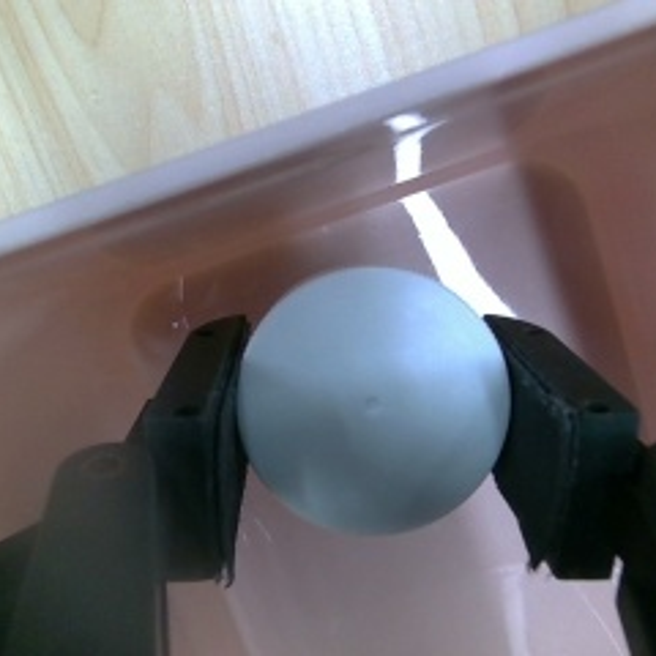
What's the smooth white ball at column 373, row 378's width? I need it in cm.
~4.0 centimetres
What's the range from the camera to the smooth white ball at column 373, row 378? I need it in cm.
~8.4 centimetres
